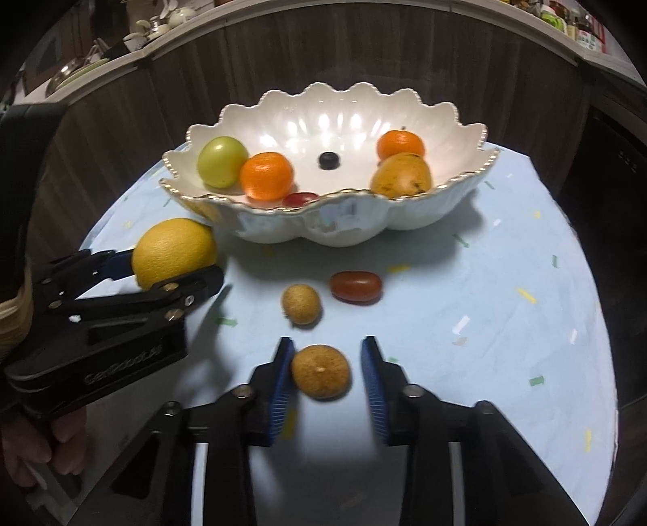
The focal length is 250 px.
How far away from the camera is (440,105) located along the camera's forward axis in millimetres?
203

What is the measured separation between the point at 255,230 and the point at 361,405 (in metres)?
0.104

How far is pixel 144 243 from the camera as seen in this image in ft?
0.400

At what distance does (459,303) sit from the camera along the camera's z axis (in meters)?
0.138

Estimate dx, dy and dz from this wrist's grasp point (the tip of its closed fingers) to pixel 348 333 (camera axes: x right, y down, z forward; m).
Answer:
(0.011, -0.007, 0.005)

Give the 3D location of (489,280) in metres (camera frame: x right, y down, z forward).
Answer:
(0.110, 0.001, 0.145)

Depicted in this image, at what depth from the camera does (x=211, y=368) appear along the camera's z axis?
0.409ft

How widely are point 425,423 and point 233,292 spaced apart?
5.31 inches

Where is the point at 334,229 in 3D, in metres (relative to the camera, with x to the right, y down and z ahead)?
(0.003, -0.023, 0.117)

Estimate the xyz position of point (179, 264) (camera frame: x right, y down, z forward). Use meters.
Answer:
(-0.086, -0.008, 0.128)

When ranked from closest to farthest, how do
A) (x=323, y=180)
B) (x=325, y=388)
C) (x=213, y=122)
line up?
(x=325, y=388) → (x=323, y=180) → (x=213, y=122)

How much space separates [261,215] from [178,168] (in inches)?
4.90

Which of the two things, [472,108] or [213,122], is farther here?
[213,122]

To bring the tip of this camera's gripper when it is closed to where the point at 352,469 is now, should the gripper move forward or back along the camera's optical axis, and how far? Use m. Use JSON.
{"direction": "back", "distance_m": 0.039}

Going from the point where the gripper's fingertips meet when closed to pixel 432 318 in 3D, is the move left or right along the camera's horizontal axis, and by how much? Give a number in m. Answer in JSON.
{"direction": "right", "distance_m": 0.060}

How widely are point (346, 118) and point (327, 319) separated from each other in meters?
0.258

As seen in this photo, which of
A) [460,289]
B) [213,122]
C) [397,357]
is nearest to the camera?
[397,357]

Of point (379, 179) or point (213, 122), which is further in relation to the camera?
point (213, 122)

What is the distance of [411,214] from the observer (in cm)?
12.1

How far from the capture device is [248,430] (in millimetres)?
64

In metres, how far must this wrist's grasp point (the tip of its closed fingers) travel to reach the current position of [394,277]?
0.060

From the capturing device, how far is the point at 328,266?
16.3 cm

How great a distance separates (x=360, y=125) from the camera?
263 millimetres

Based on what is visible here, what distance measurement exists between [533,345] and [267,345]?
0.162 m

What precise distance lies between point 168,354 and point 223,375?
0.049 meters

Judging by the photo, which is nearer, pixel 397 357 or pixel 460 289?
pixel 397 357

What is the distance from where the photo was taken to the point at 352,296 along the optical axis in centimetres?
14.0
